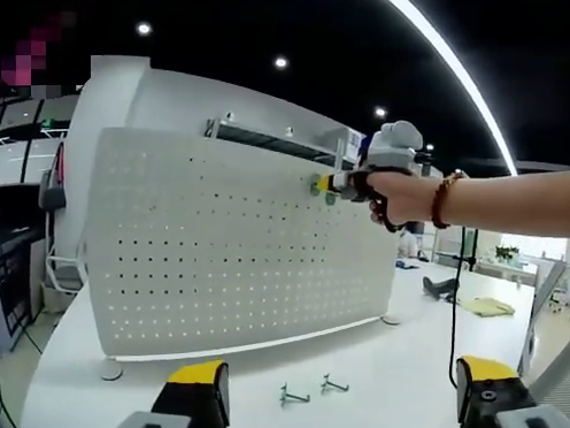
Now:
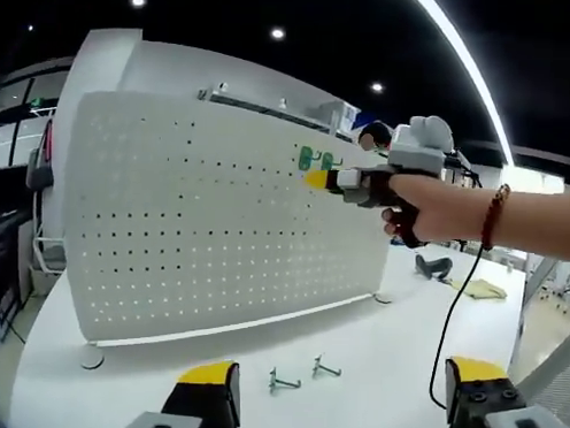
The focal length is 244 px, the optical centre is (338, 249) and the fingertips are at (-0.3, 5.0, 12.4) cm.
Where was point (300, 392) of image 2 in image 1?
[309, 406]
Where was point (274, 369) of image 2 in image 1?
[285, 384]
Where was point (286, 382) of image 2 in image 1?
[296, 396]
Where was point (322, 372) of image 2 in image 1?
[330, 388]
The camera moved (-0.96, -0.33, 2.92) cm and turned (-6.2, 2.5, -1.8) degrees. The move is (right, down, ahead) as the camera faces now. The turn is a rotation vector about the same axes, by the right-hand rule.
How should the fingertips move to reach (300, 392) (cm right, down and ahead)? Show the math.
Same point in image 1: (309, 406)
Lens distortion: too large to triangulate
Estimated depth ≈ 28.8 cm
Right of the camera ≈ -5.2 cm
Down from the camera ≈ 19.5 cm
From the fingertips = (right, down, depth) - fingertips = (-5.2, 19.5, 28.8) - (-0.3, 5.0, 12.4) = (-4.9, 14.5, 16.4) cm
Is that point where the fingertips would close? no
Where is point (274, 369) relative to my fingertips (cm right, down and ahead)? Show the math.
Same point in image 1: (285, 384)
Lens distortion: too large to triangulate
Estimated depth ≈ 30.3 cm
Right of the camera ≈ -8.9 cm
Down from the camera ≈ 16.7 cm
From the fingertips = (right, down, depth) - fingertips = (-8.9, 16.7, 30.3) - (-0.3, 5.0, 12.4) = (-8.6, 11.7, 17.9) cm
Is that point where the fingertips would close? no
